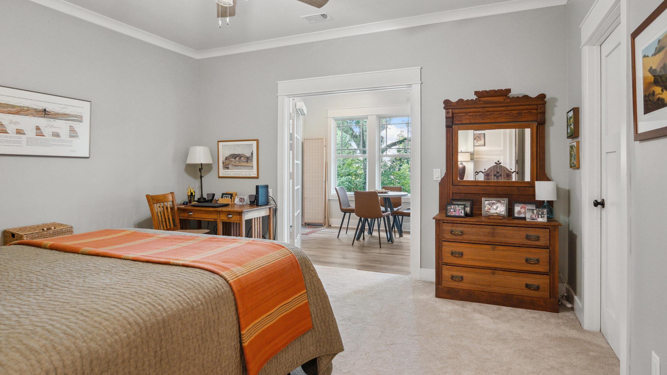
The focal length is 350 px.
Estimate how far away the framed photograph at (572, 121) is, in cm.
276.5
